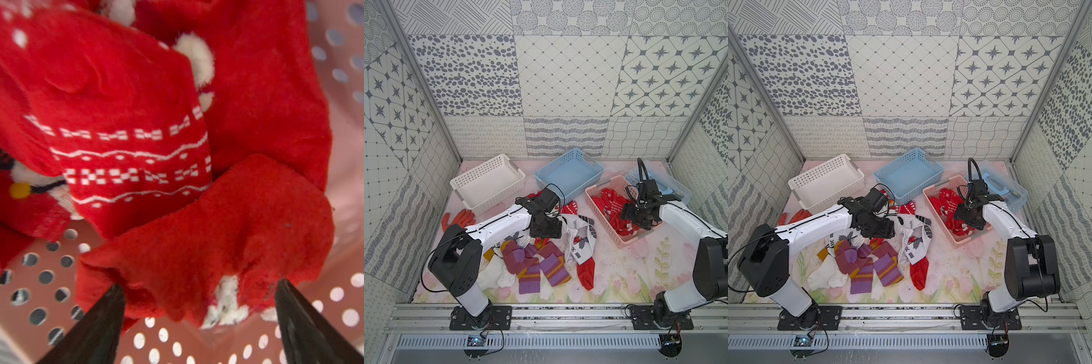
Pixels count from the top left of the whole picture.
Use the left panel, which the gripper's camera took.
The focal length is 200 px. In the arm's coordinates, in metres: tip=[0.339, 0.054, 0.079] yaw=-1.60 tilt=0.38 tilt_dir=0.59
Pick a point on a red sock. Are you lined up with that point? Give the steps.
Red sock: at (209, 238)
Going straight down, the gripper lands at: (198, 294)
Offset right in the picture ≈ 0.003 m
Offset up in the picture ≈ 0.023 m
Picture right, in the arm's axes = (cos(yaw), sin(yaw)) = (cos(-1.60), sin(-1.60)) = (-0.029, -1.000)
Picture up, in the arm's axes = (-sin(yaw), cos(yaw)) = (1.000, -0.029)
Move = offset right × picture right + offset up × picture up = 0.003 × (-0.029, -1.000) + 0.023 × (1.000, -0.029) = (0.023, -0.004) m
New position = tip + move = (0.339, 0.054) + (0.023, -0.004) = (0.362, 0.050) m
Distance to move = √(0.023² + (-0.004)²) = 0.023 m
Lined up (within 0.02 m)? 0.023 ≥ 0.02, so no
